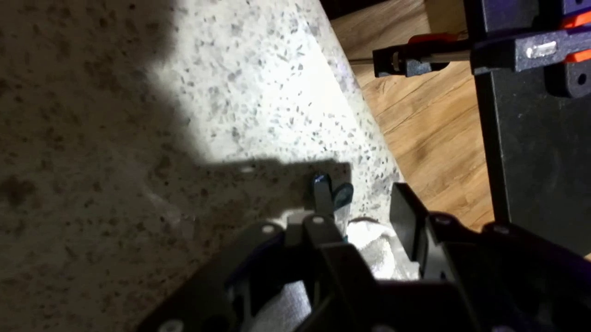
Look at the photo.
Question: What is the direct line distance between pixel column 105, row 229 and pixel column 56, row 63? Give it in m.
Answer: 0.078 m

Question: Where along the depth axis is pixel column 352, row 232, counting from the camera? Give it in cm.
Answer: 20.6 cm

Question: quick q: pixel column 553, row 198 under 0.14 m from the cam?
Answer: No

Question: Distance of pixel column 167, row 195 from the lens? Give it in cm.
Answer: 17.0 cm

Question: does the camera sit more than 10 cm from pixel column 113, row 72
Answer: Yes

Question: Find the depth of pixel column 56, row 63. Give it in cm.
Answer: 14.2 cm

